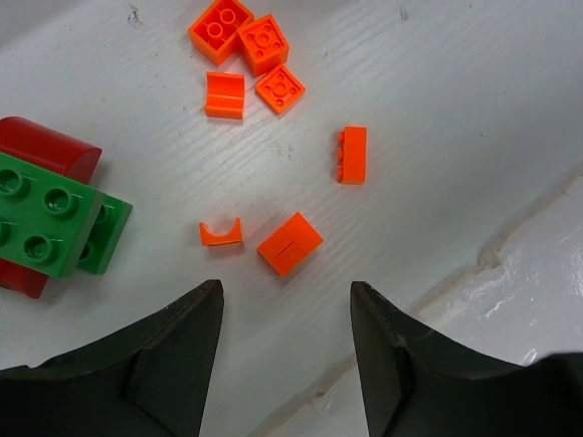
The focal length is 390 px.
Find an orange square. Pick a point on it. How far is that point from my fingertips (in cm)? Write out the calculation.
Where the fingertips would meet: at (290, 289), depth ≈ 14.9 cm
Orange square: at (289, 243), depth ≈ 15.7 cm
Ahead = object depth − fingertip depth = 15.7 − 14.9 = 0.8 cm
Right of the fingertips ≈ -0.1 cm
Down from the fingertips ≈ -1.7 cm
Distance = √(ahead² + right² + down²) = √(0.8² + (-0.1)² + (-1.7)²) = 1.9 cm
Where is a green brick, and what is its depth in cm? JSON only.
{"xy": [38, 216], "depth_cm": 12.4}
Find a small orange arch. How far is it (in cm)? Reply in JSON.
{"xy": [222, 234], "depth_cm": 16.8}
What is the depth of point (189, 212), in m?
0.167
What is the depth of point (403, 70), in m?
0.180
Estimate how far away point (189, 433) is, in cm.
10.9
